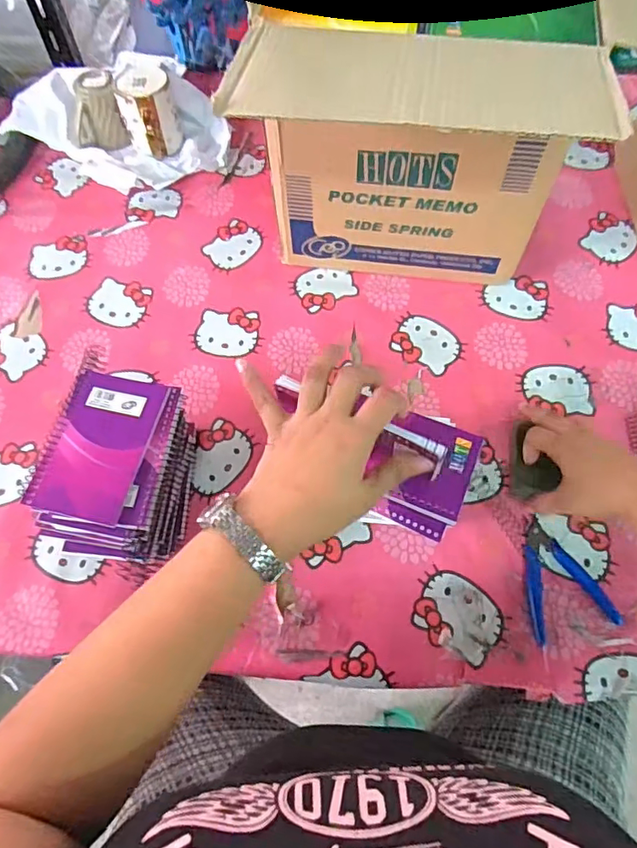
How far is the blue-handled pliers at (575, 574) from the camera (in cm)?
52.6
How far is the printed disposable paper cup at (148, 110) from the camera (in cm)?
77.0
